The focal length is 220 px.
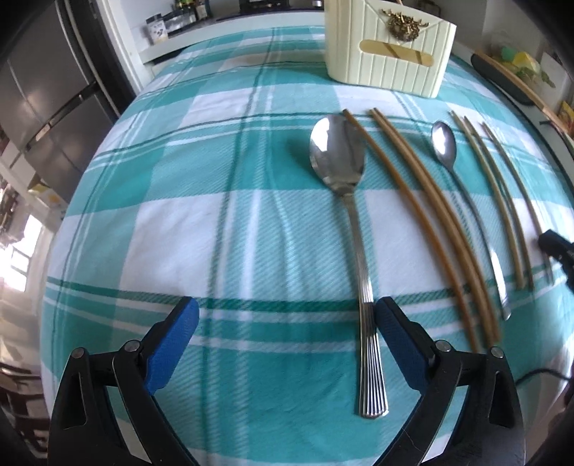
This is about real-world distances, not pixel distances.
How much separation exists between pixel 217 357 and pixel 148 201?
0.444ft

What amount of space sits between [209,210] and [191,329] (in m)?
0.083

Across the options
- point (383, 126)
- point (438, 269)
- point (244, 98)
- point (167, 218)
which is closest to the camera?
point (438, 269)

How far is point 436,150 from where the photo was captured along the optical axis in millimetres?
152

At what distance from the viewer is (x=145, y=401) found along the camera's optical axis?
0.040 metres

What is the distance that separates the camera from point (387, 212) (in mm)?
138

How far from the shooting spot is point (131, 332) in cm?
11.2

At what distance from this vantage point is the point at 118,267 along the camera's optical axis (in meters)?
0.134

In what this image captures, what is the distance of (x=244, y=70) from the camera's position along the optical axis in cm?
26.5

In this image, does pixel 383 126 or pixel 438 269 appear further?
pixel 383 126

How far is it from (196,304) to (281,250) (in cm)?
5.8

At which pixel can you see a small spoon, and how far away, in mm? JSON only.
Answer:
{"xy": [444, 146], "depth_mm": 148}

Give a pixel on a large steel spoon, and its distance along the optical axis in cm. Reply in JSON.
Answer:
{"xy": [338, 156], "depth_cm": 14.3}

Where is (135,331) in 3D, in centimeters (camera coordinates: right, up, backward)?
(-9.9, -6.2, -11.2)

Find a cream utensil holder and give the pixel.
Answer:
[389,50]

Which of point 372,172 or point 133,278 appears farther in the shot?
point 372,172

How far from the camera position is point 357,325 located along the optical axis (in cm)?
10.8

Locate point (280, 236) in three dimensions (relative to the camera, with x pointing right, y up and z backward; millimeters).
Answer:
(-3, 1, -136)

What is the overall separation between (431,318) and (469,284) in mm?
40

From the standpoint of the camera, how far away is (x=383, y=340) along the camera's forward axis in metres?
0.103
